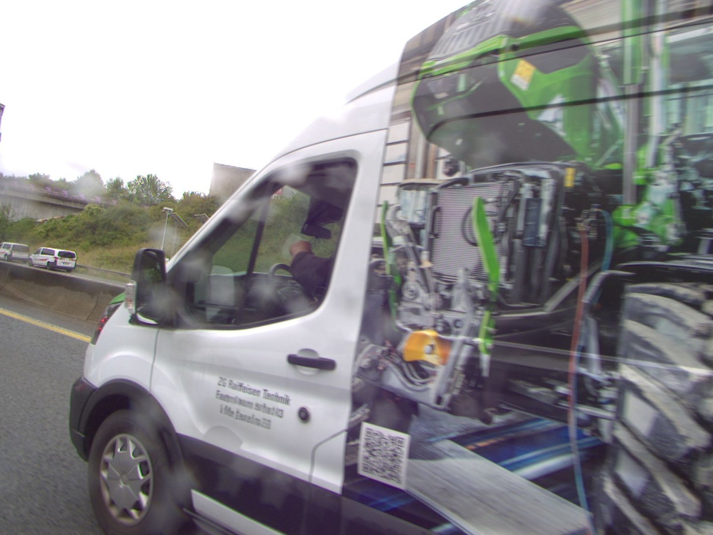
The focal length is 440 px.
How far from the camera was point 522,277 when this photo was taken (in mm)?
1455

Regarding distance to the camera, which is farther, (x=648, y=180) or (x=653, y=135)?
(x=648, y=180)

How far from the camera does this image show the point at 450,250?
53.9 inches

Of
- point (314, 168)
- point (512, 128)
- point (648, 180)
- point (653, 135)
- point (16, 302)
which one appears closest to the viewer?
point (653, 135)

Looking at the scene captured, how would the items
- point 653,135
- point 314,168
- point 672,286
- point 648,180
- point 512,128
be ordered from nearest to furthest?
1. point 672,286
2. point 653,135
3. point 648,180
4. point 512,128
5. point 314,168

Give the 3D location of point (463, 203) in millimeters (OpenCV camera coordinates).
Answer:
(374, -213, 1569)

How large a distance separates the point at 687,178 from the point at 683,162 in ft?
0.63

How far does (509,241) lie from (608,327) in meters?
0.33

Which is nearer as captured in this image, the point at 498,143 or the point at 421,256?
the point at 421,256

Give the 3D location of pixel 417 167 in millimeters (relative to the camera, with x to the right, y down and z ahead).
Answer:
(229, -361, 1675)

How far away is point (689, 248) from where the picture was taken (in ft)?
3.67

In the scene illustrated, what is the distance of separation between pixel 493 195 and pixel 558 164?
0.19 meters

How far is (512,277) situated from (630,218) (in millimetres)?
323

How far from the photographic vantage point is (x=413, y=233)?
1.51 metres

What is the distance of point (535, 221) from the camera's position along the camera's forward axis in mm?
1354

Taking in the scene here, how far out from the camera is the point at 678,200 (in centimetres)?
110

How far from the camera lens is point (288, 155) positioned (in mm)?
1900

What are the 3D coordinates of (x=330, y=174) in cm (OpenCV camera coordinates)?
(-12, -40, 199)

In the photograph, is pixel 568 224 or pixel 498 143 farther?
pixel 498 143

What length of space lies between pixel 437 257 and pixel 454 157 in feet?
1.15

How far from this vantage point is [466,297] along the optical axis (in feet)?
5.03

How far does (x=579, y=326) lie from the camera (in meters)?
1.35

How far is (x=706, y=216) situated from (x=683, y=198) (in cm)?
6
